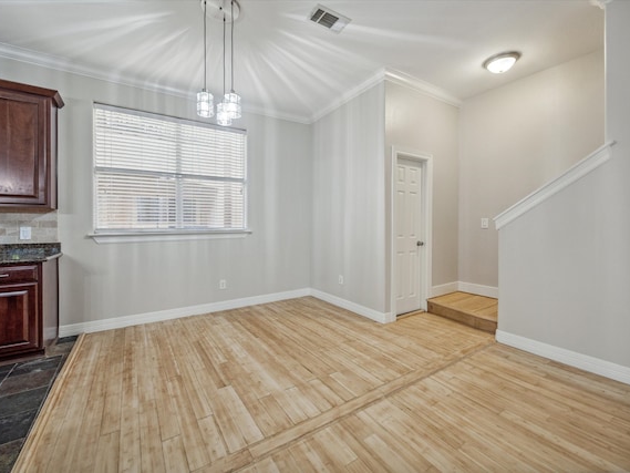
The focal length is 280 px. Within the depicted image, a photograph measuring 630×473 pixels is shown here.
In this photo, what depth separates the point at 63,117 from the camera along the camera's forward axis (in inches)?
118

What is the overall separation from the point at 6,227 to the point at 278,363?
3.11 meters

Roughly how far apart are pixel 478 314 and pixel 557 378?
3.66 feet

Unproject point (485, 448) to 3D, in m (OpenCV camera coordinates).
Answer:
(0.95, 1.19, 1.62)

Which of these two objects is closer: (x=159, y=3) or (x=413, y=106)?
(x=159, y=3)

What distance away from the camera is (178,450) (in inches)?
60.7

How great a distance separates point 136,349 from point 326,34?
3.65 metres

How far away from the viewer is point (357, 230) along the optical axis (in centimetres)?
396

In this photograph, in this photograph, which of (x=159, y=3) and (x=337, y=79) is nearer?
(x=159, y=3)

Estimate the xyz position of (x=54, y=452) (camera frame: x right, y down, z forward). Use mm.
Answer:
(-1442, 1195, 1484)

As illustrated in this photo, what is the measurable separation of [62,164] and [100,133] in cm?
54

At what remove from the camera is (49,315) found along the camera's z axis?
2705 millimetres

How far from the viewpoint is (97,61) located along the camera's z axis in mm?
3025

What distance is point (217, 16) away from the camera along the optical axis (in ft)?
7.99

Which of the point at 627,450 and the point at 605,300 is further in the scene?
the point at 605,300

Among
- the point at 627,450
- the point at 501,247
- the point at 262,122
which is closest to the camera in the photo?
the point at 627,450

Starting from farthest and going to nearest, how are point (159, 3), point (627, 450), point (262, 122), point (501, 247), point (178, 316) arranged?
point (262, 122) → point (178, 316) → point (501, 247) → point (159, 3) → point (627, 450)

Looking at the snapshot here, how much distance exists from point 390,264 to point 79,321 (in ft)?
12.3

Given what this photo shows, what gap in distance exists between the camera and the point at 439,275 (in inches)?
168

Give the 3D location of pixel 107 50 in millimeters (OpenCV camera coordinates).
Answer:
(-2177, -1948, 2839)

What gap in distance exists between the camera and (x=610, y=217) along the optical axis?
2.39 m

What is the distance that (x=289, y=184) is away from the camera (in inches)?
183

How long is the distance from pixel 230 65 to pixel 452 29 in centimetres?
233
